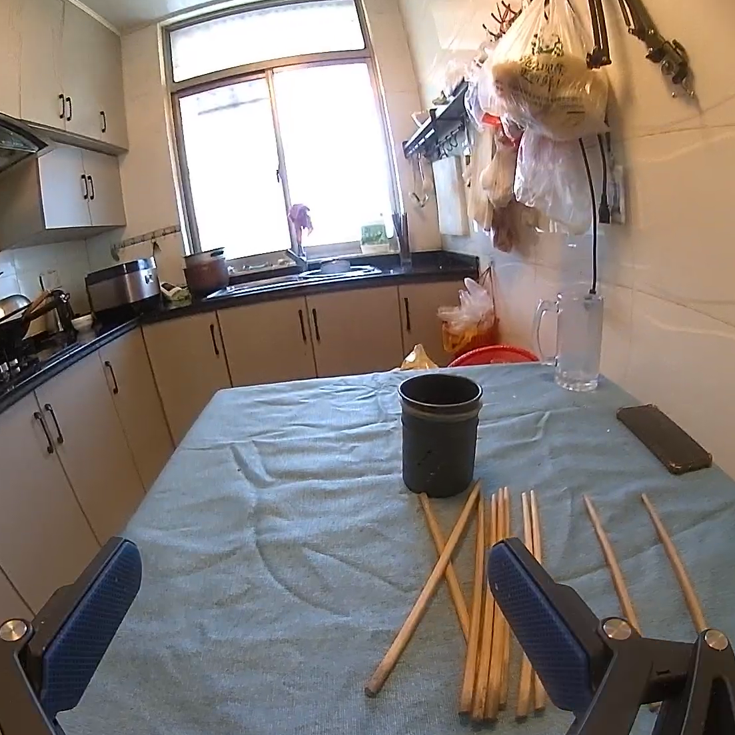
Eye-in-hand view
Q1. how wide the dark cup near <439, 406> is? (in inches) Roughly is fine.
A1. around 3 in

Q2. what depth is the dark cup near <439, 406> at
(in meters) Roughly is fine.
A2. around 0.35 m

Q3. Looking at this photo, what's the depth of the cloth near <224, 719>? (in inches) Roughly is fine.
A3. around 8 in

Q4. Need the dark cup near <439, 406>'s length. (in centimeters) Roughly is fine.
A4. around 13 cm

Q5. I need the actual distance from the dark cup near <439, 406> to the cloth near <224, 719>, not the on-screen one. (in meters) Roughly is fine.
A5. around 0.30 m

